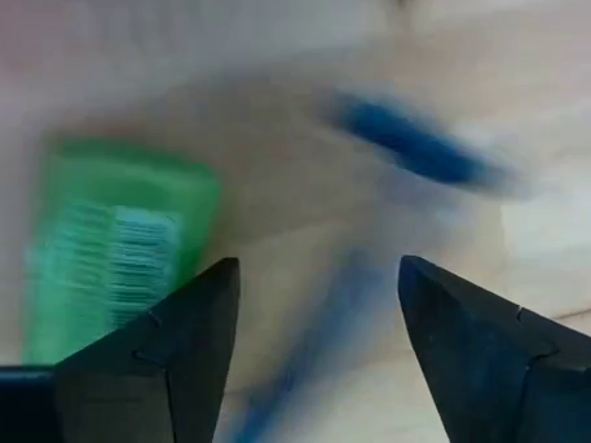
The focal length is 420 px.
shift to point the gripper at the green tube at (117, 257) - left by 4.8 centimetres / up by 1.4 centimetres
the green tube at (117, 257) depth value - 9.1 centimetres
